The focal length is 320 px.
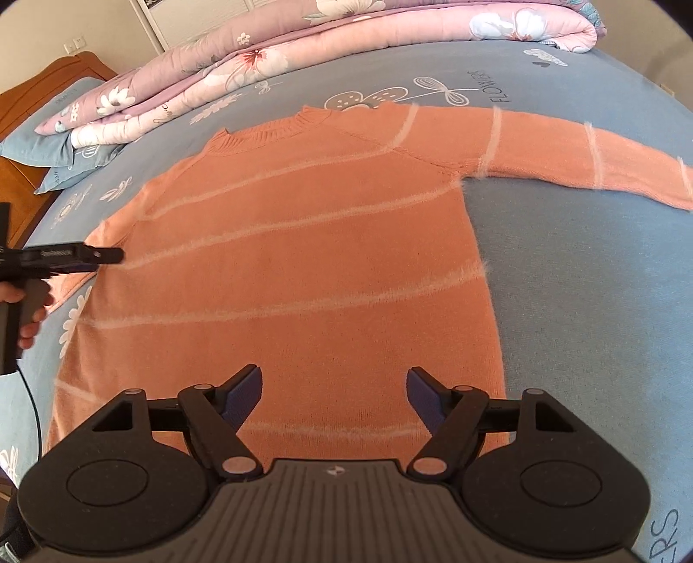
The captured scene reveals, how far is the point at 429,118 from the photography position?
330mm

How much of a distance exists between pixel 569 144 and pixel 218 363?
39.4 cm

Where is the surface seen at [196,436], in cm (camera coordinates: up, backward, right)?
(-3.4, -6.9, -3.4)

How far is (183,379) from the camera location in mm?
233

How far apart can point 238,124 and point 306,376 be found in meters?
0.52

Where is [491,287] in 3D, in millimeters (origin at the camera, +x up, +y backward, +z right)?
(7, -206, 107)

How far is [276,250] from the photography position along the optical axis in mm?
275

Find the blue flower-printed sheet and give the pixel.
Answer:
(585, 303)

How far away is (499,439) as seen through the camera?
13.6 cm

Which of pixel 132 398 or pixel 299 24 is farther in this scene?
pixel 299 24

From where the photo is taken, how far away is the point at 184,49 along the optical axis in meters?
0.62

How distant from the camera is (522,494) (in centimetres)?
4.5

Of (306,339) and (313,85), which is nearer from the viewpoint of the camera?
(306,339)

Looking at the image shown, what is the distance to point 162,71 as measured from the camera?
2.140 feet

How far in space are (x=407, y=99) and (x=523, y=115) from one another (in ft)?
0.56

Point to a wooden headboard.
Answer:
[48, 69]

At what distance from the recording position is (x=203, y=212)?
13.73 inches

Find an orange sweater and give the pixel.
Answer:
(303, 269)

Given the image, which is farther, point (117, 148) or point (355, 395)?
point (117, 148)

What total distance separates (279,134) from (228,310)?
290mm
